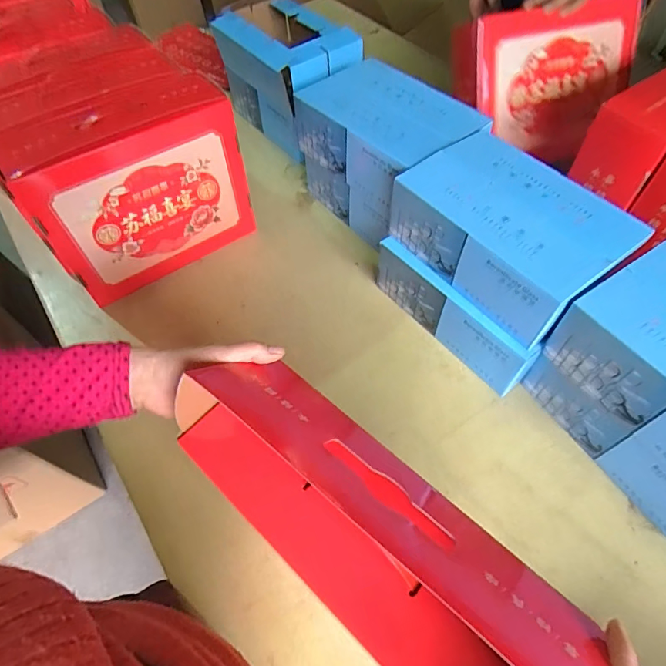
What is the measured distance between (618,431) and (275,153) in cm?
89.6

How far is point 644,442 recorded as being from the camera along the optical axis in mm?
534

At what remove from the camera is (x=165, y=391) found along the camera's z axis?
38.2 centimetres

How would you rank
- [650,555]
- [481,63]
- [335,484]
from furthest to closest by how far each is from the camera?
[481,63], [650,555], [335,484]

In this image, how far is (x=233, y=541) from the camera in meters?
0.58

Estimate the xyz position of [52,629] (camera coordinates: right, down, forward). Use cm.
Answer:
(-13.0, 13.8, 20.5)

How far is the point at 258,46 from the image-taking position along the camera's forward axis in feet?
2.95

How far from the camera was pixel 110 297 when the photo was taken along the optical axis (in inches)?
30.85

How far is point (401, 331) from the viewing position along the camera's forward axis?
2.512ft

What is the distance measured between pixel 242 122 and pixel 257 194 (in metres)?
0.27

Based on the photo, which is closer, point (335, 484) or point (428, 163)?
point (335, 484)

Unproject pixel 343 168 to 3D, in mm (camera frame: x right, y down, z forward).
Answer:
(19, -296, 794)

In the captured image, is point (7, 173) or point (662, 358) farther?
point (7, 173)

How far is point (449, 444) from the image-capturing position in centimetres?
65.5

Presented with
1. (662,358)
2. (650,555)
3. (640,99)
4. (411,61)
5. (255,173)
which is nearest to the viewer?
(662,358)

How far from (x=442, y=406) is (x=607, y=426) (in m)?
0.22

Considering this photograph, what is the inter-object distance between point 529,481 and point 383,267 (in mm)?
402

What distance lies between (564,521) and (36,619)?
1.961 feet

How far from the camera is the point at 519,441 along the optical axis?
65.6 centimetres

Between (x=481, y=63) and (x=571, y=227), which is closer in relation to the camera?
(x=571, y=227)

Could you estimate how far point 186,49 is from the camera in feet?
4.06

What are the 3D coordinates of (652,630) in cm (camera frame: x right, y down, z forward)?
(37.8, 35.2, 52.2)

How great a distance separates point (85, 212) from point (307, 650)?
26.22 inches
